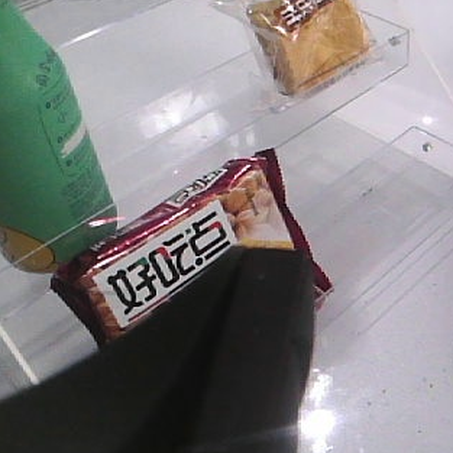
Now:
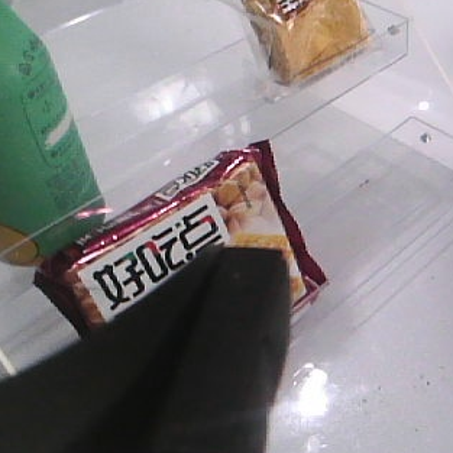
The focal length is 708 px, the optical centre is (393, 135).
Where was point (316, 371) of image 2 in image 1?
[322, 375]
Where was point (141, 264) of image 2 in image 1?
[153, 269]
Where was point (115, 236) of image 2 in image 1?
[127, 242]
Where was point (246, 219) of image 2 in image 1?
[253, 225]
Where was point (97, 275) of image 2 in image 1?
[111, 280]
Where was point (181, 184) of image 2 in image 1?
[190, 192]
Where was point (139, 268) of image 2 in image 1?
[151, 273]
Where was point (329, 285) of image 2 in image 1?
[334, 292]
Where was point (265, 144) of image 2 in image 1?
[271, 152]
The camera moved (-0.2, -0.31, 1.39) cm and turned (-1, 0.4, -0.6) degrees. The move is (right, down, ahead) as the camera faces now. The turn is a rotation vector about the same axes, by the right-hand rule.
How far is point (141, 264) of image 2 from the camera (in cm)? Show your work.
Match in image 1: (153, 269)
Lens distortion: small
Without the rotation = (153, 269) rotated by (1, -0.4, 0.6) degrees = (147, 254)
Disparity in y = 254 − 264 = -10 px
Pixels from centre = 254 − 135 = 119 px
Depth = (focal length × move down − pixels from centre × move ahead) ÷ disparity = (708 × (-0.31) − 119 × 1.39) ÷ (-10) = (-219.48 − 165.41) ÷ (-10) = -384.89 ÷ (-10) = 38.5 cm
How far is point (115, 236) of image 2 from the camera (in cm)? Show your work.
Match in image 1: (127, 242)
Lens distortion: small
Without the rotation = (127, 242) rotated by (1, -0.4, 0.6) degrees = (121, 227)
Disparity in y = 227 − 236 = -9 px, too small to triangulate
Estimated depth ≈ 37.2 cm
